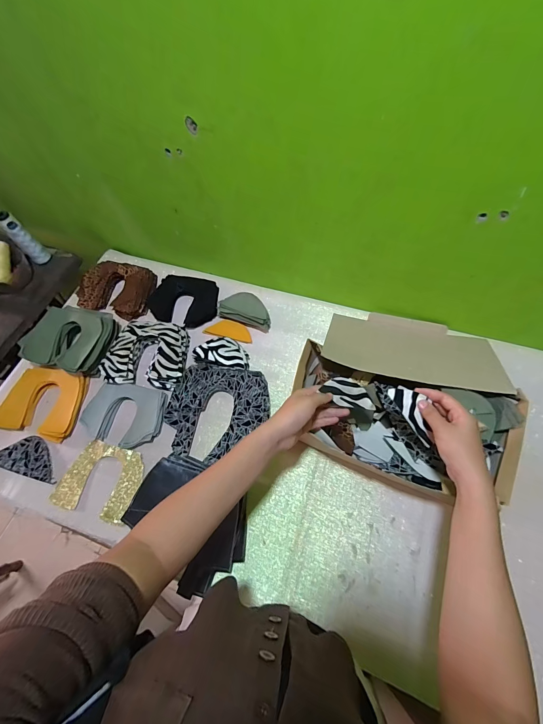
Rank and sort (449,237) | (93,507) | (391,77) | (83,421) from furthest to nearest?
(83,421), (93,507), (449,237), (391,77)

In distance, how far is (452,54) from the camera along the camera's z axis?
32.4 cm

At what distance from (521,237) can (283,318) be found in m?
0.43

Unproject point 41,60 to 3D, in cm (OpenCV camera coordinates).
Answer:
(-35.2, -46.1, 47.7)

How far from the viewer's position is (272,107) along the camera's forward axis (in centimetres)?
43.1

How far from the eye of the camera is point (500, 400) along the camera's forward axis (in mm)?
509

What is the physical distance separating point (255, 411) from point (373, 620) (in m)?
0.36

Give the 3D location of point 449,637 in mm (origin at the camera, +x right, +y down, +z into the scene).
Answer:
(174, 269, 305)

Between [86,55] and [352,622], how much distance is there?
91.3 centimetres

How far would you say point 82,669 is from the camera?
0.21m

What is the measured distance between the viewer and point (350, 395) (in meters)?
0.48

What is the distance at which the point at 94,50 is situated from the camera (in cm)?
44.4

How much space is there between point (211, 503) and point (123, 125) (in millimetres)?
604

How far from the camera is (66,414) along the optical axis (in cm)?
61.7

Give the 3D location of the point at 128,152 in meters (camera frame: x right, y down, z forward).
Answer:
(-0.256, -0.375, 0.558)

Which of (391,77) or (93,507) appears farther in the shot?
(93,507)

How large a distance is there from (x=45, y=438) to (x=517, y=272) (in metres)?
0.89

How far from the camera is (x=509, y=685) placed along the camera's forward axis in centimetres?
27.0

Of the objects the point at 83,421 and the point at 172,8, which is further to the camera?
the point at 83,421

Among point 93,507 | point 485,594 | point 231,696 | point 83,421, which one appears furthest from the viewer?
point 83,421

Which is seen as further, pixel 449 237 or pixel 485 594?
pixel 449 237

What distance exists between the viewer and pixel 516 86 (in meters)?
0.33

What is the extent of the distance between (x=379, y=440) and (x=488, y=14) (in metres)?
0.52
